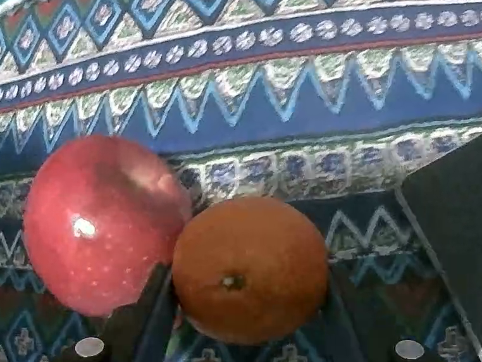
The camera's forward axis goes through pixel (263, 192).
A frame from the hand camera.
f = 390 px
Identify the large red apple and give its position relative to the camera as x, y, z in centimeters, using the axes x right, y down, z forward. [-5.0, 1.1, 13.2]
